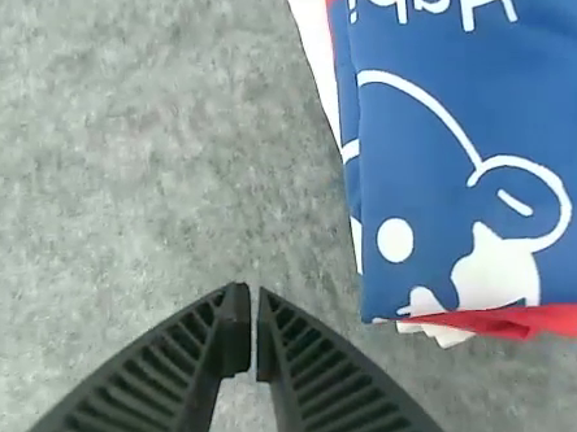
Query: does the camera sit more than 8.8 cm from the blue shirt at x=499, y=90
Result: Yes.
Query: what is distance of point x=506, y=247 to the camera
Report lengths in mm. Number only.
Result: 166
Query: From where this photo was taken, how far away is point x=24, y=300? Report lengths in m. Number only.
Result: 0.242
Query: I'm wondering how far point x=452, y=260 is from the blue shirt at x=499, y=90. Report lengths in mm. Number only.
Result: 55
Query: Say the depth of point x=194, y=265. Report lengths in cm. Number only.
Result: 23.9
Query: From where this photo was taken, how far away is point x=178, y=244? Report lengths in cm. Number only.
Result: 24.1
